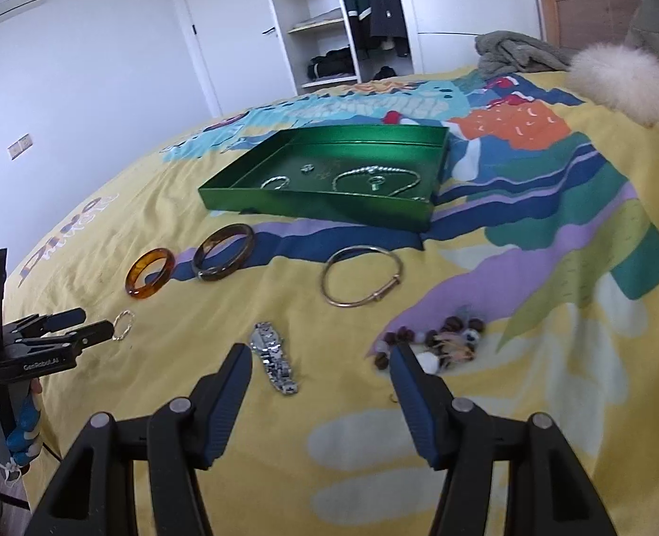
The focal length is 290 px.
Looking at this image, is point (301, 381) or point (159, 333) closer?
point (301, 381)

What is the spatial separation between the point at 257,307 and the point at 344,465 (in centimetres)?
14.3

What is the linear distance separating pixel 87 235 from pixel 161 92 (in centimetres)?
205.8

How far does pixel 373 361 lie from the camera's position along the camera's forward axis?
17.5cm

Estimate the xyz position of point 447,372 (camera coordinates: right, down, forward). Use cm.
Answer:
(7.0, 6.1, 15.3)

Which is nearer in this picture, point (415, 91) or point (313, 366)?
point (313, 366)

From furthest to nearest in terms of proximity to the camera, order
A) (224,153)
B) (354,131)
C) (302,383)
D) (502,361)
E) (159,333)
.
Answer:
(224,153)
(354,131)
(159,333)
(302,383)
(502,361)

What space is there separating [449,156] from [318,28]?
5.639 ft

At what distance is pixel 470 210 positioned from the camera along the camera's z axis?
251mm

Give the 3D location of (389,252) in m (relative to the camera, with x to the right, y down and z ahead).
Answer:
(0.053, -0.014, 0.250)

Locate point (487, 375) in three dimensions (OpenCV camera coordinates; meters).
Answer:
(0.092, 0.061, 0.141)

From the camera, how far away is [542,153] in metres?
0.26

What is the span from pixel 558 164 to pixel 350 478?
35.4cm

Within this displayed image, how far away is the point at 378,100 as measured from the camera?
2.138ft

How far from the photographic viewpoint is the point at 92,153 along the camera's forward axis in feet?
4.42

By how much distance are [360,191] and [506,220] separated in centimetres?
16.6

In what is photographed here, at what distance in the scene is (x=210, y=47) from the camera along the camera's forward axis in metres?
1.83

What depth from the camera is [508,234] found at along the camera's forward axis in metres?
0.21

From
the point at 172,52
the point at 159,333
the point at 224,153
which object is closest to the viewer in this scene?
the point at 159,333

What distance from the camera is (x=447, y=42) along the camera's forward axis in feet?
3.46

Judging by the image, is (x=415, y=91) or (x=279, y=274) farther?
(x=415, y=91)

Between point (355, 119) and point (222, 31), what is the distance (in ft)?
7.46

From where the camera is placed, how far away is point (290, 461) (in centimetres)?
13.5
